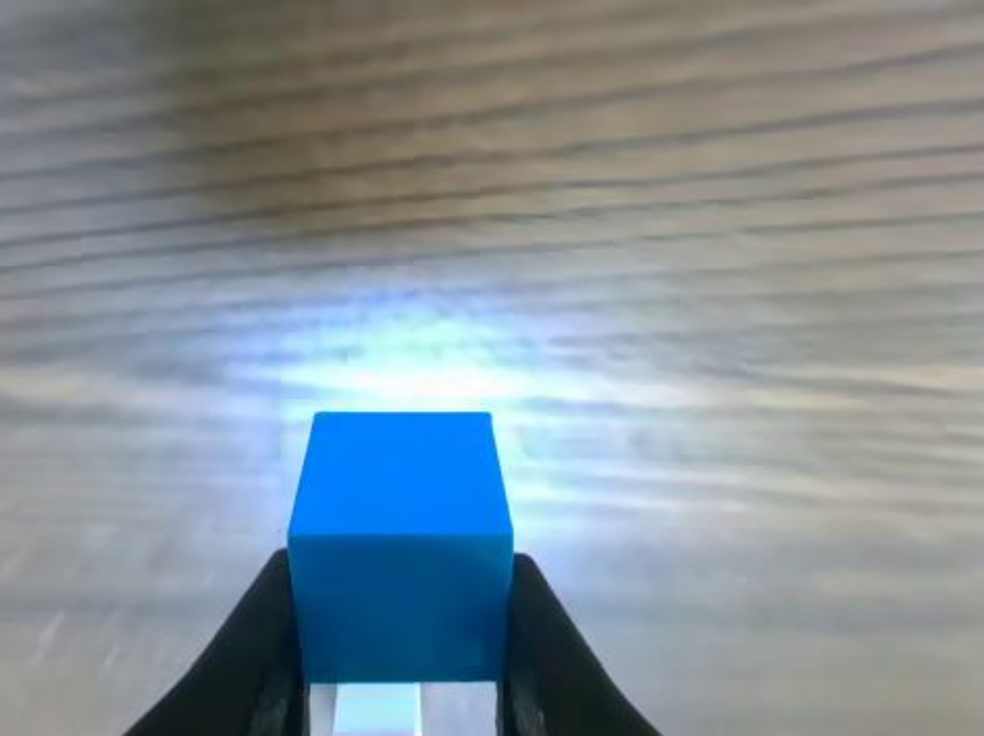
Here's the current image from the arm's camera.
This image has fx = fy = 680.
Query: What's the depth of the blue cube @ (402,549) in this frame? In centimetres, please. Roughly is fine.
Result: 8 cm
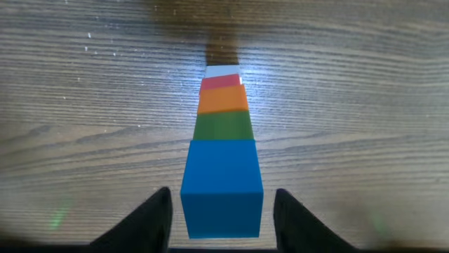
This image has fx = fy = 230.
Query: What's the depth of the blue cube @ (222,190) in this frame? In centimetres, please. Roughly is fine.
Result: 8 cm
